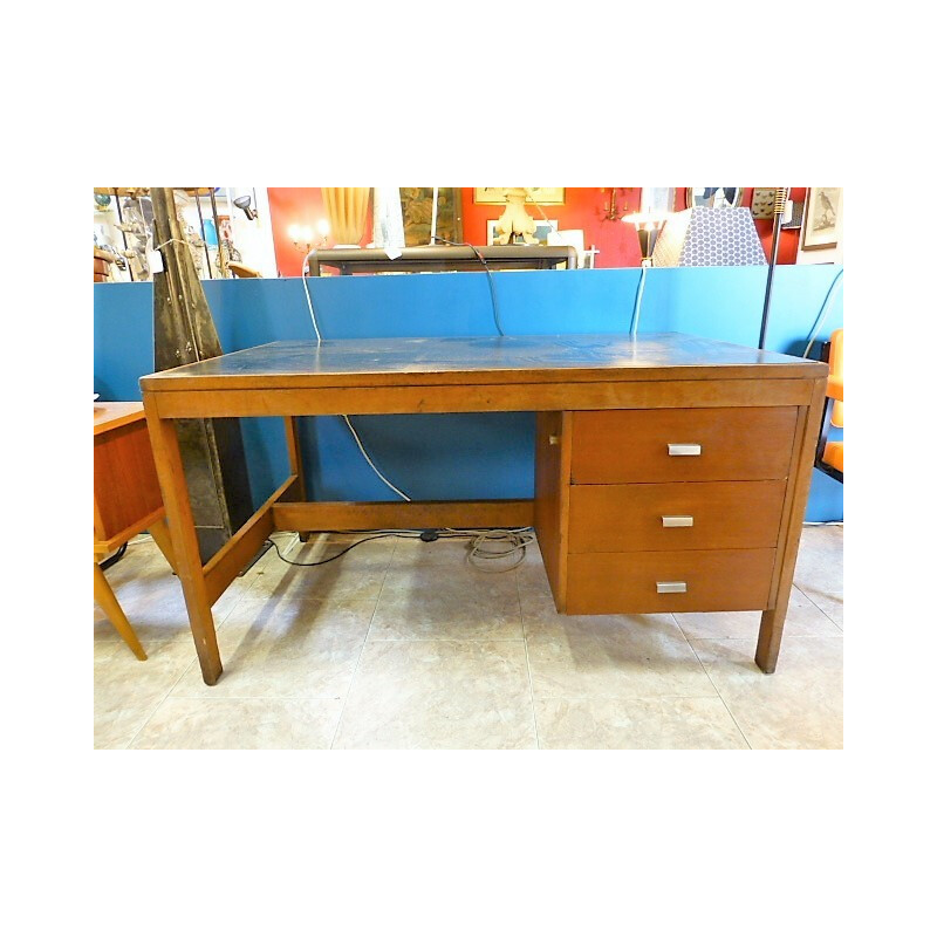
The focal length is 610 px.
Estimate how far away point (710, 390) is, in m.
1.225
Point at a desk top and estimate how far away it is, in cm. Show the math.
Location: (478, 361)
Edge pixels: (141, 380), (825, 366)
Size in pixels = sqrt((825 - 141)^2 + (380 - 366)^2) = 684 px
Physical size: about 147.5 cm
Distance from the camera = focal length * physical size / size in pixels = 610 * 147.5 / 684 = 131.5 cm
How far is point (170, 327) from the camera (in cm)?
174.2
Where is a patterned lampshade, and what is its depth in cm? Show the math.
Location: (709, 239)
Edge pixels: (657, 241), (758, 237)
Size in pixels = sqrt((758 - 657)^2 + (241 - 237)^2) = 101 px
Physical size: about 33.7 cm
Distance from the camera = focal length * physical size / size in pixels = 610 * 33.7 / 101 = 203.5 cm
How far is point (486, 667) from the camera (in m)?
1.483
